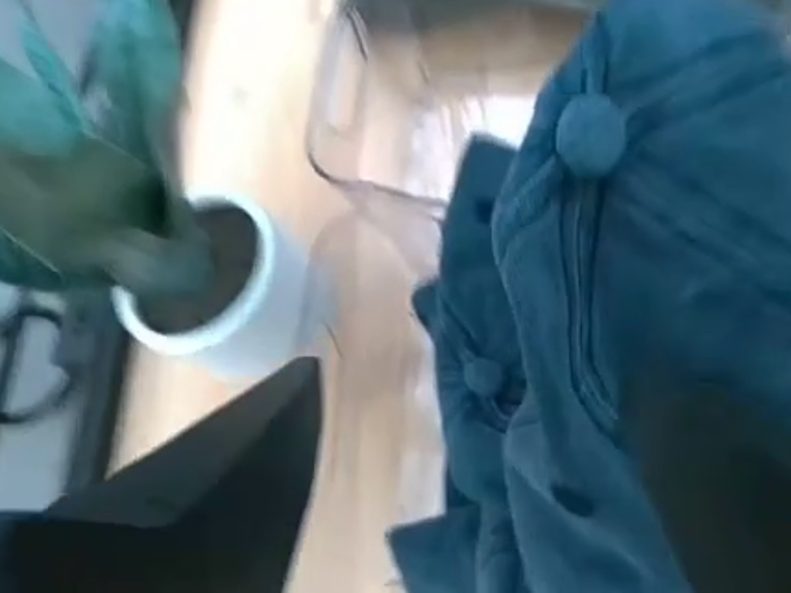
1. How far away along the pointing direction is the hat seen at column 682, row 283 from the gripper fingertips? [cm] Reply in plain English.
Looking down the gripper's axis, the fingertips are behind the hat seen at column 682, row 283 by 1.2 cm.
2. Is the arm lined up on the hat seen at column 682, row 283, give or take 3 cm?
no
